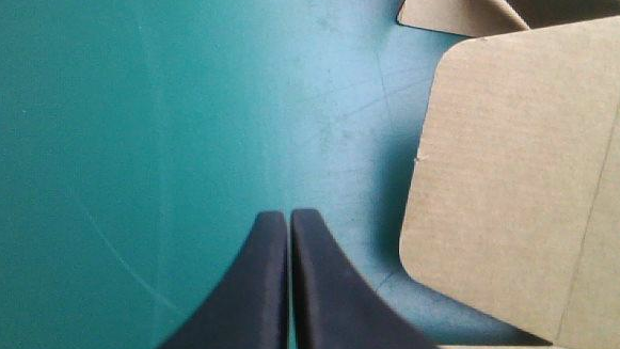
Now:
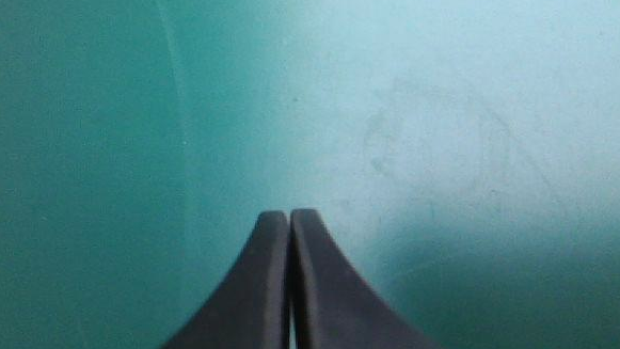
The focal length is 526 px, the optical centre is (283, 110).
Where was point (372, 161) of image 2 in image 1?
[319, 14]
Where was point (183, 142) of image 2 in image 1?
[139, 21]
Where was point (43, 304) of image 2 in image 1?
[37, 178]
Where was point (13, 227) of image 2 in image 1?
out of view
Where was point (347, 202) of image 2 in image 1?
[299, 54]
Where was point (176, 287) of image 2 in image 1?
[154, 148]
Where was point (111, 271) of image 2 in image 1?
[93, 143]
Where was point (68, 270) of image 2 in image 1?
[55, 147]
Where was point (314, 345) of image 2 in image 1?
on the gripper
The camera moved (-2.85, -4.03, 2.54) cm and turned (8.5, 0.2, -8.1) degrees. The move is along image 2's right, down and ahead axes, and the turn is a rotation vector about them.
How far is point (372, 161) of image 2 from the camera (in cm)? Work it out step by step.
In image 1: (319, 14)
Lens distortion: small
Without the rotation = (319, 14) rotated by (-8.5, -0.2, 8.1) degrees = (324, 99)
Parallax in y = 99 - 161 = -62 px
Pixels from centre = 99 - 110 = -11 px
Depth = (focal length * move down - pixels from centre * move ahead) / parallax = (526 * (-4.03) - (-11) * 2.54) / (-62) = (-2119.78 - (-27.94)) / (-62) = -2091.84 / (-62) = 33.7 cm
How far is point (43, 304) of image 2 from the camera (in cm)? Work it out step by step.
In image 1: (37, 178)
Lens distortion: small
Without the rotation = (37, 178) rotated by (-8.5, -0.2, 8.1) degrees = (15, 222)
Parallax in y = 222 - 304 = -82 px
Pixels from centre = 222 - 110 = 112 px
Depth = (focal length * move down - pixels from centre * move ahead) / parallax = (526 * (-4.03) - 112 * 2.54) / (-82) = (-2119.78 - 284.48) / (-82) = -2404.26 / (-82) = 29.3 cm
